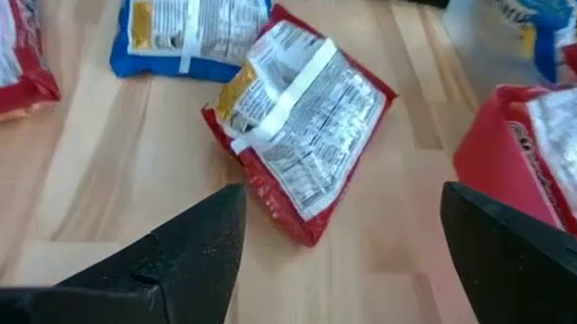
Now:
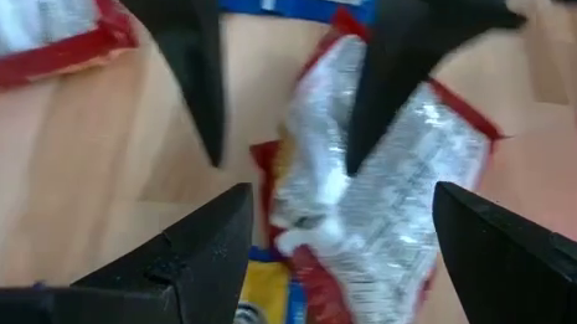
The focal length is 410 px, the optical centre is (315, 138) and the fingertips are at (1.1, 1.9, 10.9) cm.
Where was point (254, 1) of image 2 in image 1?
[172, 66]
